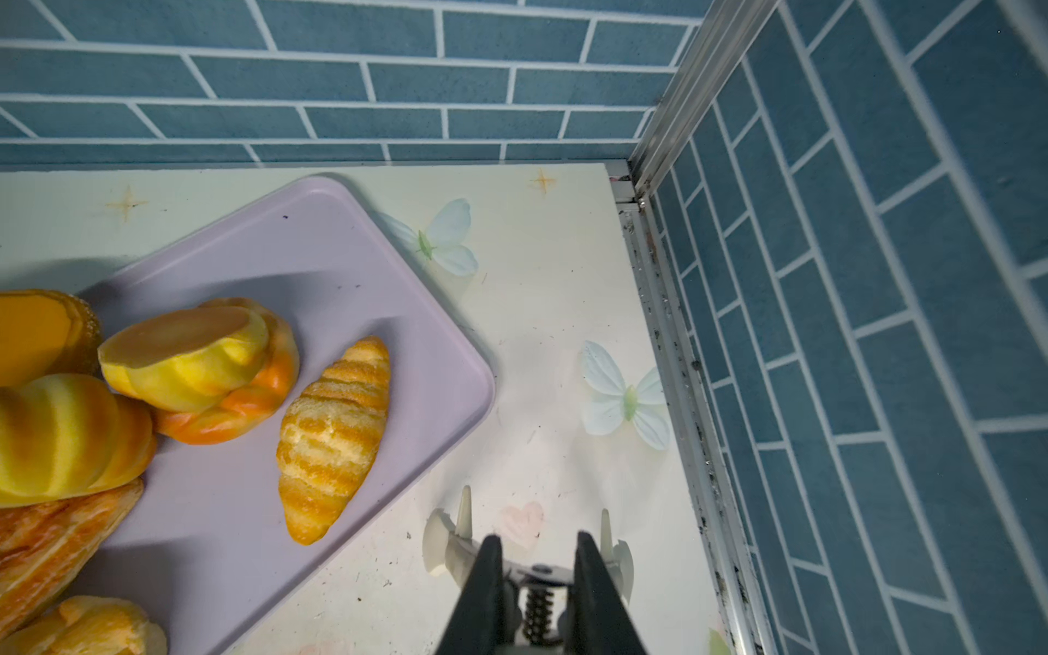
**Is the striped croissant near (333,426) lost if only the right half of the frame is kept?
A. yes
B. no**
A.

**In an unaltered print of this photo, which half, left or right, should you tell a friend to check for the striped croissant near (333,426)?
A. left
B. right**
A.

